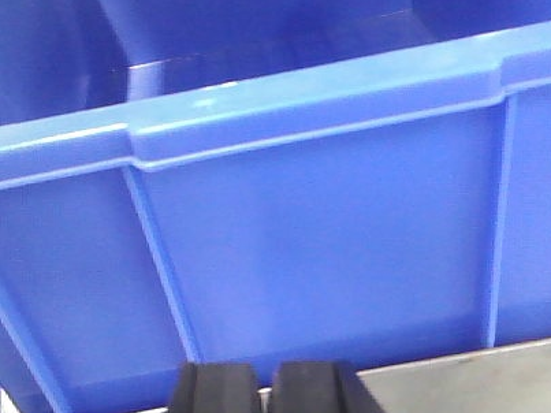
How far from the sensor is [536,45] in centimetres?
22.4

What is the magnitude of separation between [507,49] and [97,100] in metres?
0.453

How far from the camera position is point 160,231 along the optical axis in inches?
10.15

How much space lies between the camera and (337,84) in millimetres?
225

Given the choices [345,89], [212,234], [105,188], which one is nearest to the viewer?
[345,89]

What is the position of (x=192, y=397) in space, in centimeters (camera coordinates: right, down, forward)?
(-1.3, 2.9, 10.1)

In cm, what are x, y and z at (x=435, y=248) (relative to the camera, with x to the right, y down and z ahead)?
(6.6, 1.7, 28.2)

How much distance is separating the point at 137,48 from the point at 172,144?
1.604ft

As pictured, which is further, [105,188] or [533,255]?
[533,255]

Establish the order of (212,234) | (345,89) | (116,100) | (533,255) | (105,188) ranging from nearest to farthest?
(345,89), (105,188), (212,234), (533,255), (116,100)

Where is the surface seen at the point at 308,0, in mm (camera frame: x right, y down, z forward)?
(32, -201, 668)

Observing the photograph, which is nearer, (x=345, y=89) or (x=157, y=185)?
(x=345, y=89)

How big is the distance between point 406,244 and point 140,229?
4.26 inches

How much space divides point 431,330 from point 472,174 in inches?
3.40

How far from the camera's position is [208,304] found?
0.939 ft

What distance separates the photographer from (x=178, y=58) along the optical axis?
68.6 cm

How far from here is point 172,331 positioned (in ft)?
0.965

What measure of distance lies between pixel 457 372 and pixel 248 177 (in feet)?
0.496

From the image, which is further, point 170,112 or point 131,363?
point 131,363

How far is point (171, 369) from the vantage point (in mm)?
308

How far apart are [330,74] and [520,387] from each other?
0.196m

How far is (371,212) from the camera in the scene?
266 millimetres

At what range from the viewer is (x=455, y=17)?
1.809ft
